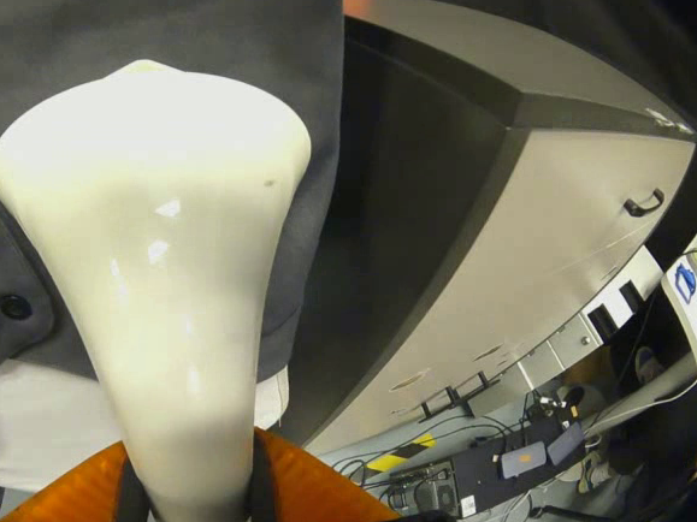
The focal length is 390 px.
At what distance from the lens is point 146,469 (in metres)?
0.093

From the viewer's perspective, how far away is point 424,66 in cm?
13.1

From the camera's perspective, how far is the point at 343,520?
0.083 meters

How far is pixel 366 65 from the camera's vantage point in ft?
0.497

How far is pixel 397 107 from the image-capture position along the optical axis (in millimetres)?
153

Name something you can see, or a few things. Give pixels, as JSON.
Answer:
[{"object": "dark curved handle", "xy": [644, 203]}, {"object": "glossy cream-white plastic garment steamer", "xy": [153, 230]}]

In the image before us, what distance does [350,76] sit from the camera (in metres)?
0.162

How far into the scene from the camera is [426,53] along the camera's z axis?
12.7 cm

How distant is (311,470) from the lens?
110mm
